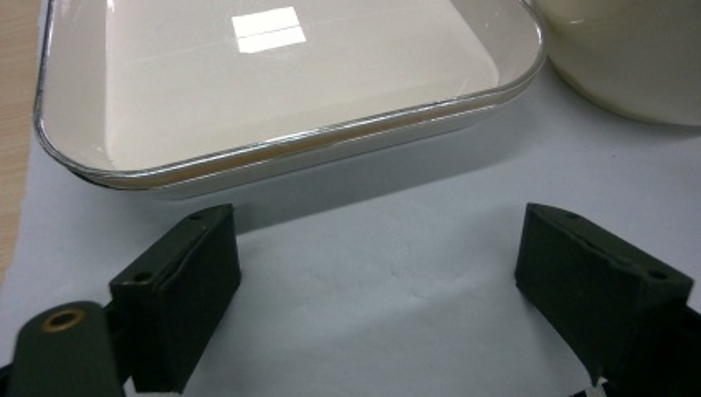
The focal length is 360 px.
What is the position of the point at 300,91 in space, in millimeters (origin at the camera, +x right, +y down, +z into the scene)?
(-18, -38, 127)

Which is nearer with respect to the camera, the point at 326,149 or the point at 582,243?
the point at 582,243

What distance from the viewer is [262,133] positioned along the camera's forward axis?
0.12 m

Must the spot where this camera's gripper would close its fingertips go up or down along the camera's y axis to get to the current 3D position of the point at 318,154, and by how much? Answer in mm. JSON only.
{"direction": "up", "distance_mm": 20}

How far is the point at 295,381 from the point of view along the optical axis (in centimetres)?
8.9

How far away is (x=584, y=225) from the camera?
7.5 centimetres

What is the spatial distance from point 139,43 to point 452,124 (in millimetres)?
121

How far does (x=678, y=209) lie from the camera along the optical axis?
114 millimetres

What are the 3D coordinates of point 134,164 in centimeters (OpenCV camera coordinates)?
(-6.8, -1.1, 11.2)

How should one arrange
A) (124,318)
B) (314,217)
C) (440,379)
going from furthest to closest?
(314,217), (440,379), (124,318)

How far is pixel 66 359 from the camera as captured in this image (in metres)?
0.05

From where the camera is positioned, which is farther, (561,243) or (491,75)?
(491,75)

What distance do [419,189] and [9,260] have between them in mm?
127

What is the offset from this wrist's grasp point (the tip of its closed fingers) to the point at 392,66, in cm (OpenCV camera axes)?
(0.6, -5.6, 1.9)

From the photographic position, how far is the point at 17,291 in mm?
98

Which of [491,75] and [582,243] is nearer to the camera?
[582,243]

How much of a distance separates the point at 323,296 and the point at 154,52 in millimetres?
112

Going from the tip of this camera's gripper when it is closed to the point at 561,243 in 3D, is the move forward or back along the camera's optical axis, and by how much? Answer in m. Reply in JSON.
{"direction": "back", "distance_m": 0.040}

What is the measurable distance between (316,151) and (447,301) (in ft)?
0.18

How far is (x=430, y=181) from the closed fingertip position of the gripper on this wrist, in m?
0.02

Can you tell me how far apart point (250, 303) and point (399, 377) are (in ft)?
0.14

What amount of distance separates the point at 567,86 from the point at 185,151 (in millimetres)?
141

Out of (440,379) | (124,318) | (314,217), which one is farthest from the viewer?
(314,217)

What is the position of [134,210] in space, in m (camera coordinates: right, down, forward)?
(-0.067, 0.004, 0.110)

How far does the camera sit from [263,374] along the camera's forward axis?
9.0 centimetres

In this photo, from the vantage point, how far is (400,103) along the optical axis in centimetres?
12.5

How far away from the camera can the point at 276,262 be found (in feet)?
0.34
